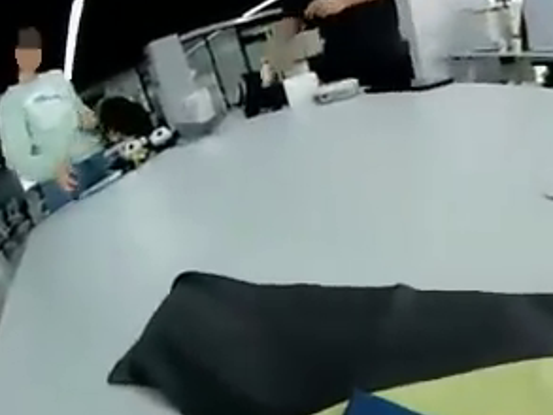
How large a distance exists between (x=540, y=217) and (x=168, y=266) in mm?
374

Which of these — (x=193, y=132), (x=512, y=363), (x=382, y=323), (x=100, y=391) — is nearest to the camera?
(x=512, y=363)

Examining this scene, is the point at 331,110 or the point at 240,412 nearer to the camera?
the point at 240,412

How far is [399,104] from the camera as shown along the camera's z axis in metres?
0.861

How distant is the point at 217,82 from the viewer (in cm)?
560.7

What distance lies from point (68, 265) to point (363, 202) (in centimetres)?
50.9

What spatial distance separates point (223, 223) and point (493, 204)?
1.003 feet

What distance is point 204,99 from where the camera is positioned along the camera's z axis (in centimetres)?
168.8

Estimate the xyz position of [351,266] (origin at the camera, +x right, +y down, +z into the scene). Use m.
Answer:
(0.058, 0.046, 0.303)

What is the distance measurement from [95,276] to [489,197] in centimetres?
49.3

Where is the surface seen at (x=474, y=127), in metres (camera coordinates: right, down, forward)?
(0.292, -0.140, 0.560)

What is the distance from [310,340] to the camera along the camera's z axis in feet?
0.775

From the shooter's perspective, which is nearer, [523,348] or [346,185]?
[523,348]

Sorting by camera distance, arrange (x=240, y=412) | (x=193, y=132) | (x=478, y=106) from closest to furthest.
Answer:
(x=240, y=412) → (x=478, y=106) → (x=193, y=132)

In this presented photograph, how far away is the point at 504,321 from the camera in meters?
0.192

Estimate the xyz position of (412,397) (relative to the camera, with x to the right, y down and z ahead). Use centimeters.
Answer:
(6.3, 8.9, 16.5)

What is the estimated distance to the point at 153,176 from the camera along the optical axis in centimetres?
101.6

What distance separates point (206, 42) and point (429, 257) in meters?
5.870

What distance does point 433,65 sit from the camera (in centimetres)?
256.7

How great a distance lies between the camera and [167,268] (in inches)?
16.93

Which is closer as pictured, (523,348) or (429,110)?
(523,348)

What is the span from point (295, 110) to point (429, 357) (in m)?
1.084

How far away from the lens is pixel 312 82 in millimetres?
1287
